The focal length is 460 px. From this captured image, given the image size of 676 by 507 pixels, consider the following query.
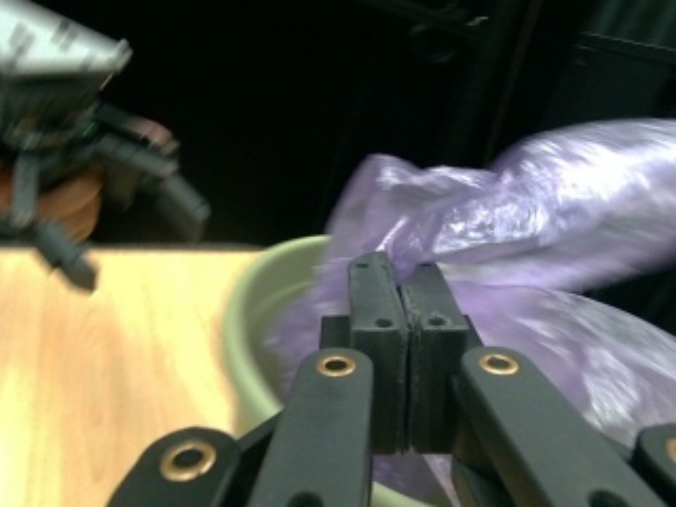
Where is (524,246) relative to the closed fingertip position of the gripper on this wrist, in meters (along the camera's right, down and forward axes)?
(0.040, -0.009, 0.013)

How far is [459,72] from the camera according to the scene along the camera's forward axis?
4.772ft

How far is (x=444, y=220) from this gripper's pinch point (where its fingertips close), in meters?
0.03

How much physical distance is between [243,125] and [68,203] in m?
1.10

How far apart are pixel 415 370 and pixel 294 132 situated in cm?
139.6

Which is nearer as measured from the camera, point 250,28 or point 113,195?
point 113,195

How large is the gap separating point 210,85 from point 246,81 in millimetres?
99

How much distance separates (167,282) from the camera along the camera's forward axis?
1.807 ft

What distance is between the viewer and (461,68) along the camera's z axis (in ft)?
4.74

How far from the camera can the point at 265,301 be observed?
26.1 cm

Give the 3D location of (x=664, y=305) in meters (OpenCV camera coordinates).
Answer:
(1.355, 0.215, 1.857)

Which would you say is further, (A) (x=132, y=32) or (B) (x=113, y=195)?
(A) (x=132, y=32)

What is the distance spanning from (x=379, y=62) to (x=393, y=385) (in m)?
1.45

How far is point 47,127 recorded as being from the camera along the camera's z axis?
27.0 cm

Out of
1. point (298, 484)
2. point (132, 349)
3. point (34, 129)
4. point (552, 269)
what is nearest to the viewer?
point (298, 484)

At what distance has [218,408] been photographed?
1.332 ft

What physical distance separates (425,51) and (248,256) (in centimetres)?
107.7

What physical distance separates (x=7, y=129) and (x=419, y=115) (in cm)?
141.0

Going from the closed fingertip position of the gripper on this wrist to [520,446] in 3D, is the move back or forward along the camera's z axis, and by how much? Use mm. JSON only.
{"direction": "back", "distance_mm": 60}

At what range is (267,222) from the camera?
1.55 meters

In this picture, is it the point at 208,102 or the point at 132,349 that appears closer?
the point at 132,349

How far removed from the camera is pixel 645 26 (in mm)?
1498

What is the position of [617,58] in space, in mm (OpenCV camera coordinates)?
(834, -583, 1336)

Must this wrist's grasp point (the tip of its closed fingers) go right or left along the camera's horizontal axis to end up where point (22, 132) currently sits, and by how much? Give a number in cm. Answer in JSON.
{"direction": "left", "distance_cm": 18.9}

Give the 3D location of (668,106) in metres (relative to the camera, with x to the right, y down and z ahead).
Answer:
(1.004, -0.446, 1.357)

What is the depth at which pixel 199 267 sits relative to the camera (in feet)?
1.95

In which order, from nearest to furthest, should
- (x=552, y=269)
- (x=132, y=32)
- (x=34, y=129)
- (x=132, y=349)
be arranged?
(x=552, y=269) < (x=34, y=129) < (x=132, y=349) < (x=132, y=32)
